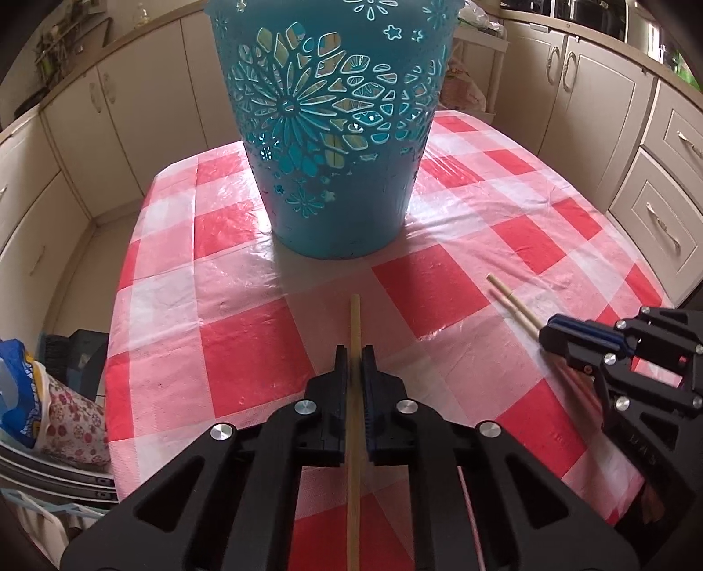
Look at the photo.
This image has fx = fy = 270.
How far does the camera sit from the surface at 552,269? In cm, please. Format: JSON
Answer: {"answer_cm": 17}
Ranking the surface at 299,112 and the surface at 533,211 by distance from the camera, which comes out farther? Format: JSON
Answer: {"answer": "surface at 533,211"}
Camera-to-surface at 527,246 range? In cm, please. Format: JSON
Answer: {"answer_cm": 18}
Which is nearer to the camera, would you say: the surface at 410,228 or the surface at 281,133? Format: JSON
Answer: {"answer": "surface at 281,133"}
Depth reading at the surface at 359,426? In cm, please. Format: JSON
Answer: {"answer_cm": 11}
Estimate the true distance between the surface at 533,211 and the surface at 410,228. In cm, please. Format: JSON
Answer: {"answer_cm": 14}
